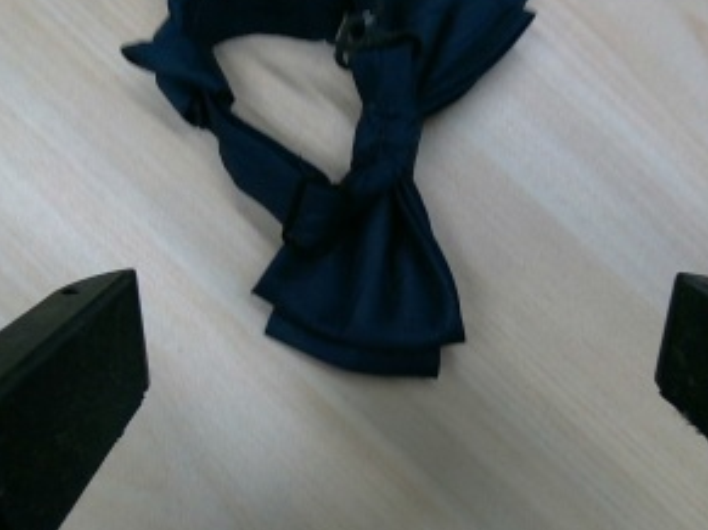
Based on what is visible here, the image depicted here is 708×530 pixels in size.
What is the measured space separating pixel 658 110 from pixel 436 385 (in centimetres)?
9.9

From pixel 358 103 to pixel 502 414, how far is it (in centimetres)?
9.6

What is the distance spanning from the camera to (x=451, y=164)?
0.148 meters

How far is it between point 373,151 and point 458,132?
0.096ft

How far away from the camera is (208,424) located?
0.489 ft

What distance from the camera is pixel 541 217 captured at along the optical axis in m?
0.148

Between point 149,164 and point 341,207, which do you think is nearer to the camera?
point 341,207

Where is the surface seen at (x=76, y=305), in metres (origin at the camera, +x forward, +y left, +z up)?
(0.075, 0.040, -0.006)

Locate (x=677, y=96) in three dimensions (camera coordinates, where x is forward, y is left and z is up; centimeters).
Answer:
(14.7, -9.1, 4.8)

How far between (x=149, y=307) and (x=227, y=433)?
0.042 metres

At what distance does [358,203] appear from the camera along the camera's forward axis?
13.4cm

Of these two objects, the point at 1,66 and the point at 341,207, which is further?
the point at 1,66

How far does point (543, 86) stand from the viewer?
0.485 ft

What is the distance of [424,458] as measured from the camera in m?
0.148

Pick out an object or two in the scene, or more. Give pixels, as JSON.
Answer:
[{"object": "dark navy satin bow tie", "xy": [363, 207]}]

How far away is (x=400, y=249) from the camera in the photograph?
0.468ft

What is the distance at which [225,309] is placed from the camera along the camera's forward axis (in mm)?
149
